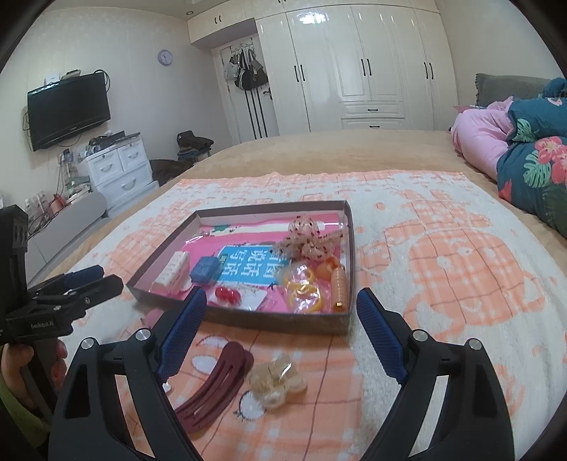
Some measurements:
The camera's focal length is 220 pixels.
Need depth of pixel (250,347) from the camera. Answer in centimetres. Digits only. 19.7
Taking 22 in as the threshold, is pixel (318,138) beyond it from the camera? yep
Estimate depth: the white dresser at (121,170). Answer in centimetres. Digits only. 124.1
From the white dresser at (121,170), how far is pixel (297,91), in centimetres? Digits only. 208.7
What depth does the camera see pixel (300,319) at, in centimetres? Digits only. 18.5
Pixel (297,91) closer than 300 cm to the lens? yep
